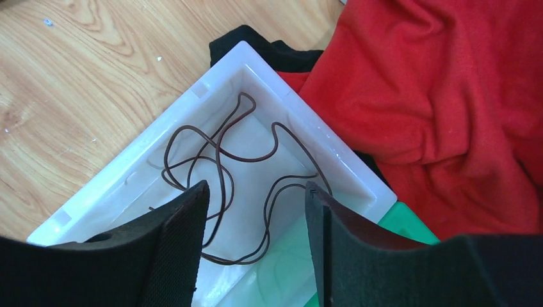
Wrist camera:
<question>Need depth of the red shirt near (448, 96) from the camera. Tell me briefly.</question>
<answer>Maybe 160 millimetres.</answer>
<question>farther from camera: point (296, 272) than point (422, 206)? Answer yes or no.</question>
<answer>no</answer>
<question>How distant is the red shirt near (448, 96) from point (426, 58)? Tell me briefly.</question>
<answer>Just about 28 millimetres.</answer>
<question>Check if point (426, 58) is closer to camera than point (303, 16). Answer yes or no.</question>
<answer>yes</answer>
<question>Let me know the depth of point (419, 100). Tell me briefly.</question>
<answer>That's 168 millimetres.</answer>
